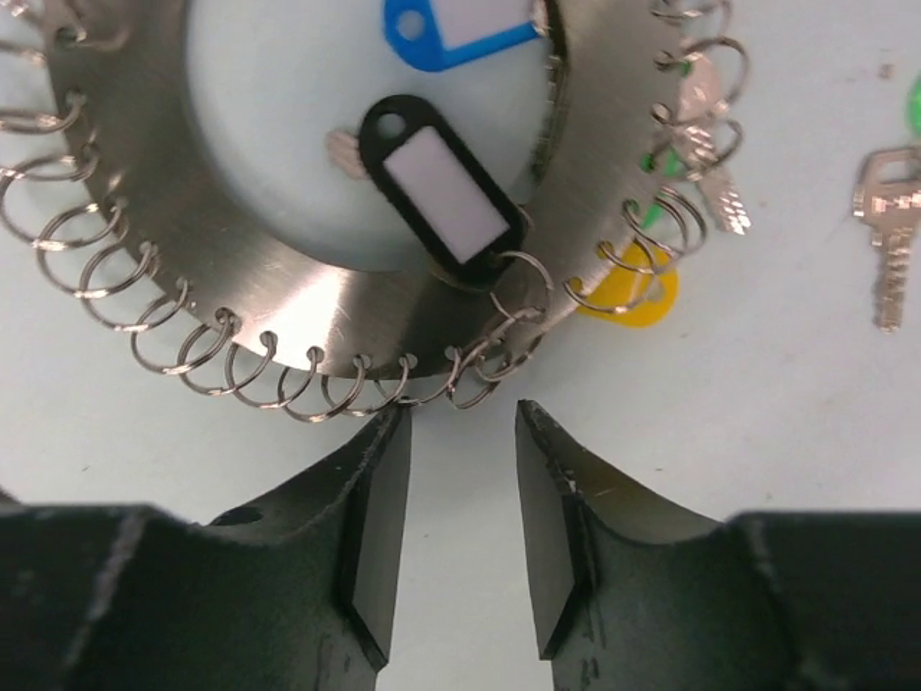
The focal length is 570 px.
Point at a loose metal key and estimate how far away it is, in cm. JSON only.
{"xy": [884, 218], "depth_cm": 16.1}
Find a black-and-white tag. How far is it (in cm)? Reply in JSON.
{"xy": [441, 193], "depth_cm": 13.4}
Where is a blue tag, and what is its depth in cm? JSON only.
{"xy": [459, 29], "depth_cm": 13.0}
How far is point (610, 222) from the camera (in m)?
0.145
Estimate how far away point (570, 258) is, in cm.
14.4
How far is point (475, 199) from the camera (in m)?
0.135
